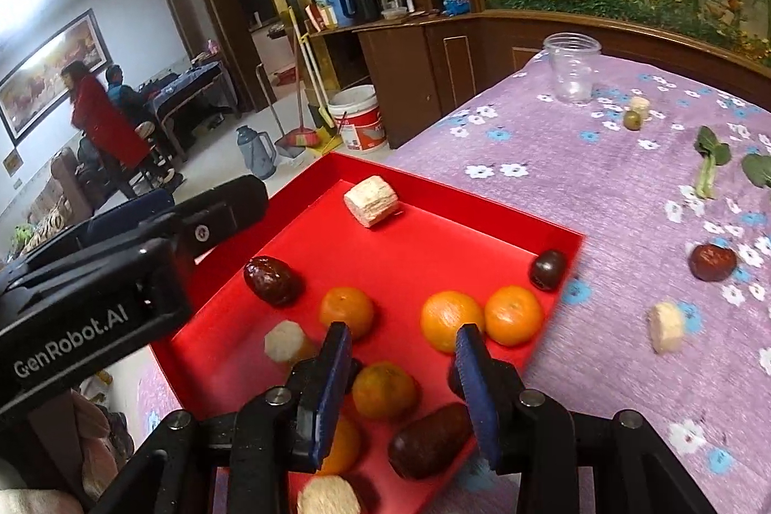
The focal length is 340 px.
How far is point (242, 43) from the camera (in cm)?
283.3
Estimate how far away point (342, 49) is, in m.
1.838
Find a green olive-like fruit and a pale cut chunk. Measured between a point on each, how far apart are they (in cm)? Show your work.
Green olive-like fruit: at (633, 119), depth: about 31.1 cm
Pale cut chunk: at (371, 201), depth: about 25.6 cm
Gap in the image plane: about 31.5 cm
Depth gap = 31.1 - 25.6 = 5.5 cm
Straight-line distance = sqrt(gap in the image plane^2 + depth gap^2) = sqrt(31.5^2 + 5.5^2) = 32.0 cm
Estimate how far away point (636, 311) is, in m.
0.180
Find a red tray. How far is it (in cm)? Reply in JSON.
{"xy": [451, 216], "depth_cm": 26.1}
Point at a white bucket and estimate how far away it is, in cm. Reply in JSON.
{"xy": [358, 119], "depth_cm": 179.3}
